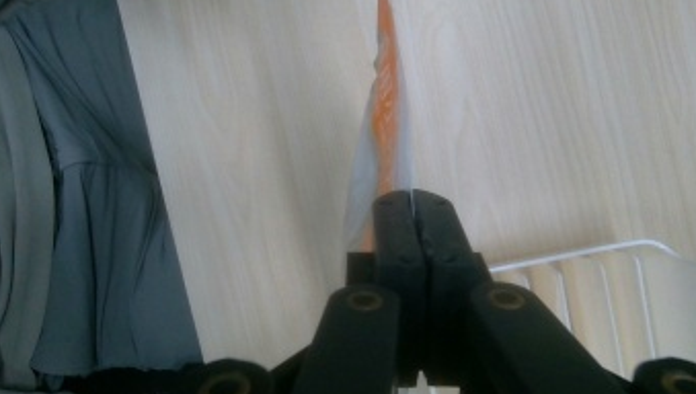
how much farther the point at (11, 60) is than the point at (467, 152):
6 cm
Distance (the point at (298, 154), the point at (216, 66)):
10 cm
the point at (54, 107) camera depth:
41 cm
the point at (298, 154) z-depth:
36 cm
the point at (292, 58) depth estimate:
36 cm
the point at (216, 66) distance to camera:
36 cm
camera depth of the point at (625, 200):
35 cm
